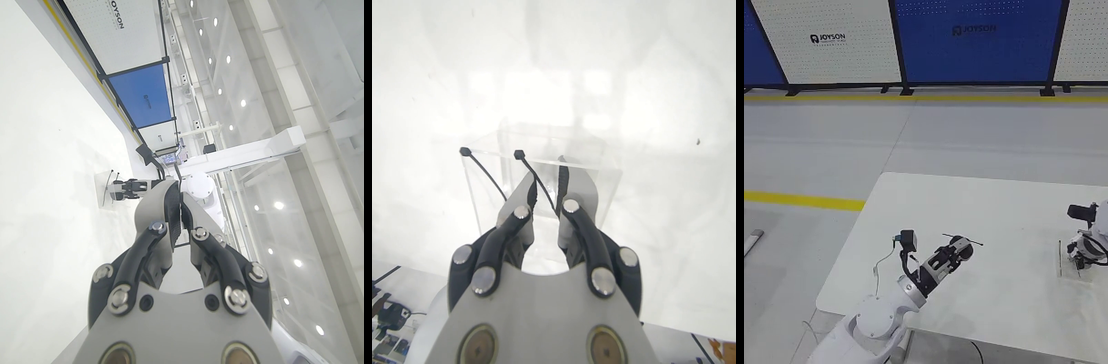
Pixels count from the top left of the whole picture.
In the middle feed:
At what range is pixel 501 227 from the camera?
8.0cm

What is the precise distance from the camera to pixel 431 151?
0.479 ft

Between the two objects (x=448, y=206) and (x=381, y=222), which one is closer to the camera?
(x=448, y=206)

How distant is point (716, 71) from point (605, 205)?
0.114m

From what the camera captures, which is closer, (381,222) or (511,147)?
(511,147)

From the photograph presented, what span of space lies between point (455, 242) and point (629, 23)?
0.984 feet

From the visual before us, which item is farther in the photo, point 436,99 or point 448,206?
point 448,206

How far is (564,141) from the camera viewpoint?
11.8 centimetres

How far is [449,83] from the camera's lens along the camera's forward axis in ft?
0.349

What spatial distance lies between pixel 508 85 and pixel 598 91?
0.199 feet

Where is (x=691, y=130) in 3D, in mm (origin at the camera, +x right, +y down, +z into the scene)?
(91, -35, 97)

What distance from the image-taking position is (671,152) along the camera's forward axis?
0.355 ft

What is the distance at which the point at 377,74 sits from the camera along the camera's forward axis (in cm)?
11.0

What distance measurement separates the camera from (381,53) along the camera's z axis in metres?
0.101

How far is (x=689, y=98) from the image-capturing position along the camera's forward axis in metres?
0.088

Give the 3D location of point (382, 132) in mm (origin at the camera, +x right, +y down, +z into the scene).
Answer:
(-159, -47, 142)

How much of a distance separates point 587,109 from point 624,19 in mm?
47
